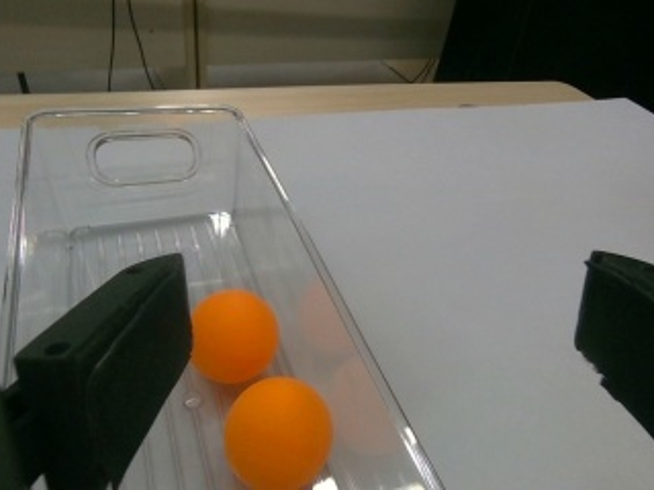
Checking: how far is the spot at [9, 74] from my camera right now in inches? Leave out the unit. 48.6
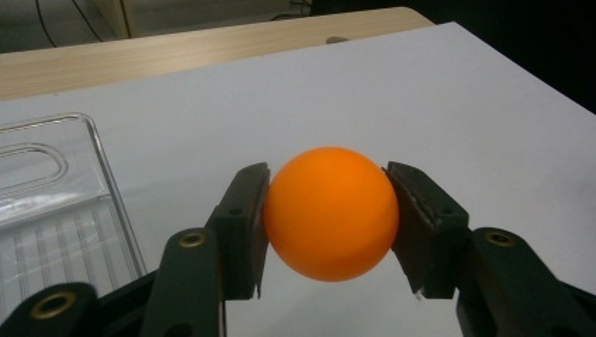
Checking: how far is the orange ball @ [331, 212] from my camera right now in inches? Leave out the unit. 2.7
